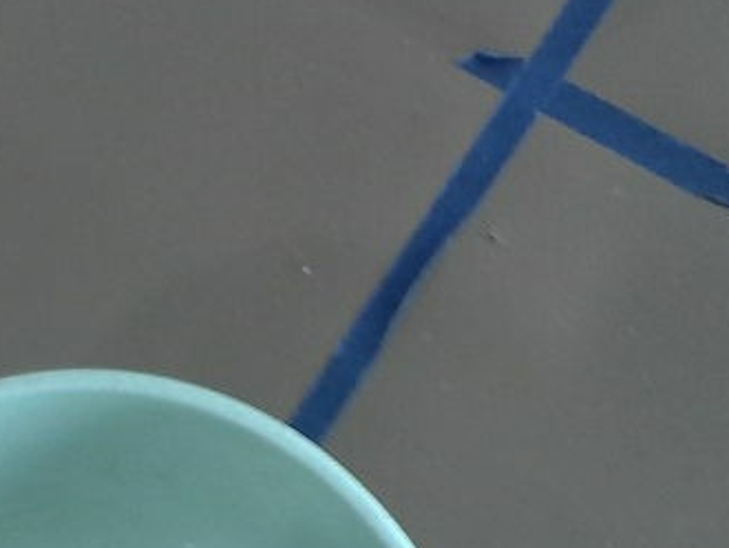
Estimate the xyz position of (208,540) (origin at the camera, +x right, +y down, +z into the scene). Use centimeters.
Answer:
(-2.9, 5.0, 19.5)

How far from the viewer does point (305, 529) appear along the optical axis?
18.7 cm

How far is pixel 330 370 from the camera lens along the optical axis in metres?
0.24

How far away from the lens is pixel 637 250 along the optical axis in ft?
0.76

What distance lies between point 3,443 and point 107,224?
0.328ft

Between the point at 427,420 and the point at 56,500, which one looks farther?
the point at 427,420

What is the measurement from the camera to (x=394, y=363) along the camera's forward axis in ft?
0.78

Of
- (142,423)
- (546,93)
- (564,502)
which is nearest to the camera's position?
(142,423)

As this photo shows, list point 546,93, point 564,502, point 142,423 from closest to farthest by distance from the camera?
1. point 142,423
2. point 564,502
3. point 546,93

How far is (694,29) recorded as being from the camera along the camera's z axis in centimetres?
23.9

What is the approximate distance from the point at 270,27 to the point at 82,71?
0.174 feet

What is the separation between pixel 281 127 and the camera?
259 mm

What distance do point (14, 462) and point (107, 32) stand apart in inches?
5.53

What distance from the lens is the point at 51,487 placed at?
183 millimetres

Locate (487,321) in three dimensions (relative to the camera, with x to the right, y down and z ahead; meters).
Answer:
(0.028, 0.011, 0.236)

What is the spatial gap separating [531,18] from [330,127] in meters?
0.06

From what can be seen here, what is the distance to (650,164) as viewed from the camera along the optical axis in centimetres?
23.5

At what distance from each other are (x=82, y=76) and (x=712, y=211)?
0.545 ft

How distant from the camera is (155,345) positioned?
254mm

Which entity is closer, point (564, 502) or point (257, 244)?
point (564, 502)

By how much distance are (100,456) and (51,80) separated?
13.5 centimetres

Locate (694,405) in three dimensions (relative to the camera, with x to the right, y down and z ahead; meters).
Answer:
(0.072, 0.029, 0.221)

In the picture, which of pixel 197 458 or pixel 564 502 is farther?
pixel 564 502
